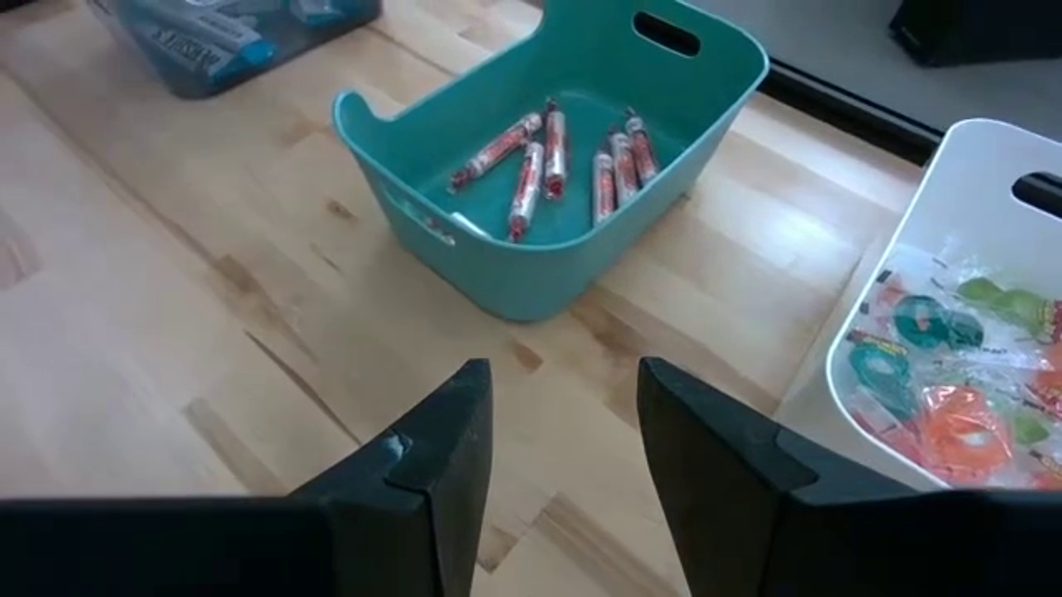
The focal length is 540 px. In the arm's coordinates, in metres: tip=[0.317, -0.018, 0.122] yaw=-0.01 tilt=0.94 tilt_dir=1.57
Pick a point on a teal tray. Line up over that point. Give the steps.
Teal tray: pixel (647, 55)
Spot straight below the gripper: (561, 520)
Offset right in the picture ~ 0.061 m
Offset up in the picture ~ 0.262 m
Picture right, in the arm's axes = (cos(yaw), sin(yaw)) = (cos(-0.01), sin(-0.01)) = (1.000, -0.010)
Picture up, in the arm's axes = (-sin(yaw), cos(yaw)) = (0.010, 1.000)
Move = offset right * picture right + offset up * picture up = 0.061 * (1.000, -0.010) + 0.262 * (0.010, 1.000) = (0.064, 0.261) m
New position = tip + move = (0.317, -0.018) + (0.064, 0.261) = (0.381, 0.243) m
Length of the move = sqrt(0.064**2 + 0.261**2) = 0.269 m
Lined up before moving (within 0.02 m)? 0.269 >= 0.02, so no
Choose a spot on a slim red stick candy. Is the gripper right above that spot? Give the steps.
Slim red stick candy: pixel (500, 148)
Spot straight below the gripper: (561, 520)
Offset right in the picture ~ -0.030 m
Offset up in the picture ~ 0.211 m
Picture right, in the arm's axes = (cos(yaw), sin(yaw)) = (cos(-0.01), sin(-0.01)) = (1.000, -0.010)
Picture up, in the arm's axes = (-sin(yaw), cos(yaw)) = (0.010, 1.000)
Move = offset right * picture right + offset up * picture up = -0.030 * (1.000, -0.010) + 0.211 * (0.010, 1.000) = (-0.028, 0.211) m
New position = tip + move = (0.317, -0.018) + (-0.028, 0.211) = (0.289, 0.193) m
Length of the move = sqrt((-0.028)**2 + 0.211**2) = 0.213 m
Lined up (within 0.02 m)? 0.213 >= 0.02, so no
